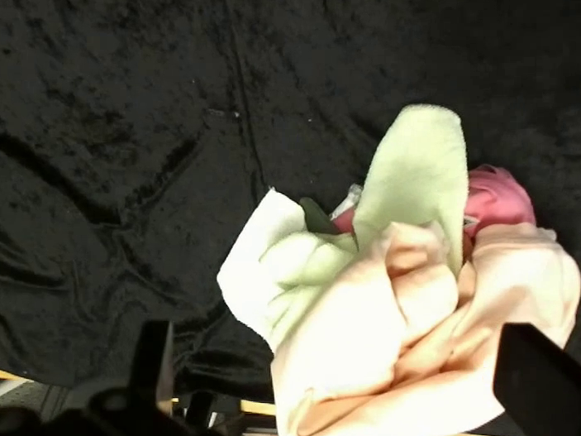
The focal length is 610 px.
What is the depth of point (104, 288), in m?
0.674
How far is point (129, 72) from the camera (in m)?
0.550
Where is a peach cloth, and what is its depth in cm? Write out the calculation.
Location: (382, 367)
Edges: (280, 344), (574, 318)
Apparent size = √((574 - 280)² + (344 - 318)²) = 295 px
Real size ≈ 23.6 cm
Distance from the camera = focal length · real size / apparent size = 610 · 23.6 / 295 = 48.8 cm
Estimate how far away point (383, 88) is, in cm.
51.3
